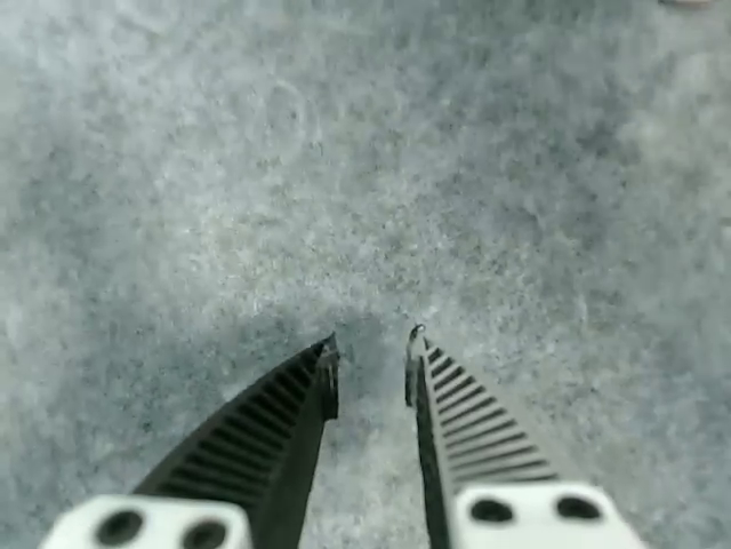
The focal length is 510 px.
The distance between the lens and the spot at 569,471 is 77 millimetres.
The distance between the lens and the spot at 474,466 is 80 millimetres.
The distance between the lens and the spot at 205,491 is 82 millimetres.
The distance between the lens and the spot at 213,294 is 150 millimetres.
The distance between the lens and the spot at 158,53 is 149 millimetres.
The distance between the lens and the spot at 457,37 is 132 millimetres.
